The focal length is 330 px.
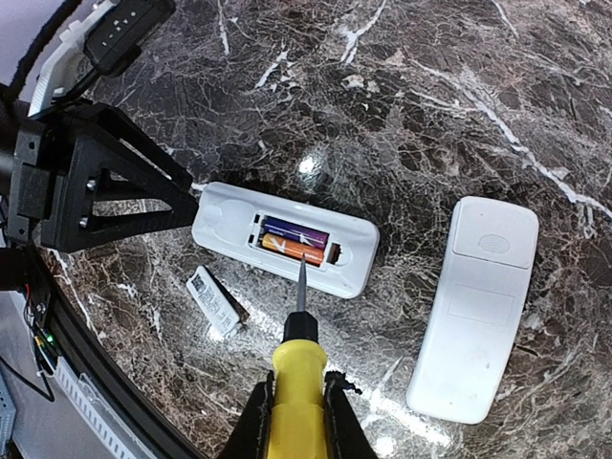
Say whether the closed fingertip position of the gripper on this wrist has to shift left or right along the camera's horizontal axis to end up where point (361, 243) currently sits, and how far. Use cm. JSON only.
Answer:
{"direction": "right", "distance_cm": 3.7}

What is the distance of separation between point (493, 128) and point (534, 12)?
0.379 ft

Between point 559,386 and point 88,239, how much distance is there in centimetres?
29.7

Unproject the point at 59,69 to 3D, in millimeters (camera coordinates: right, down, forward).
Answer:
(-123, -84, 125)

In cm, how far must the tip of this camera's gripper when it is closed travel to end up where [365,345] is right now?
11.8

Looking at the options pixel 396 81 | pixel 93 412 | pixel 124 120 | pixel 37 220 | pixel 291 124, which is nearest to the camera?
pixel 37 220

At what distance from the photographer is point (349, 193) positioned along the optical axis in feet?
0.697

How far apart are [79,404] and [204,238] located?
30.3 cm

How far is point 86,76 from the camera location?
0.461ft

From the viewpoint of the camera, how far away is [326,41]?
0.227 meters

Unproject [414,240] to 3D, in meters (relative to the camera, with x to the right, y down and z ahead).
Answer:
(0.073, 0.006, 0.195)

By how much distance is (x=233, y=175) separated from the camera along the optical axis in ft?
0.808

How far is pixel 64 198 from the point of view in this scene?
13.0 centimetres

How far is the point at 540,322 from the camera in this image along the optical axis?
0.524ft

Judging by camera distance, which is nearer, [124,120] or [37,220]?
[37,220]

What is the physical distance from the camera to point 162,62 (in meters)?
0.294

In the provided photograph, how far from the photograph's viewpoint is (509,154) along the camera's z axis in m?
0.175

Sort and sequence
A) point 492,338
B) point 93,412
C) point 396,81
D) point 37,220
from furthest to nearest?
point 93,412, point 396,81, point 492,338, point 37,220

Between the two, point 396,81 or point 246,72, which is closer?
point 396,81

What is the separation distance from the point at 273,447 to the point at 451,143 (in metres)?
0.195

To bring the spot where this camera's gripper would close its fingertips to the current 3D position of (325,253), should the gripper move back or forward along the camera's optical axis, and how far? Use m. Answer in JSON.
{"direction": "forward", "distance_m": 0.100}

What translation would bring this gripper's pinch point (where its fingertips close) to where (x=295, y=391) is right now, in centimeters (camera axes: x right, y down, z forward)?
(-0.1, -0.7, -0.9)

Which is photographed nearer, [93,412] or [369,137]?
[369,137]

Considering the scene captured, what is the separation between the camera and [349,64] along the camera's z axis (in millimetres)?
219

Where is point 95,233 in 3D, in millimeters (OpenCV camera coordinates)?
(-106, 2, 150)

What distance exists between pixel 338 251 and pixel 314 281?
0.079 ft

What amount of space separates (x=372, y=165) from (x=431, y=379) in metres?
0.139
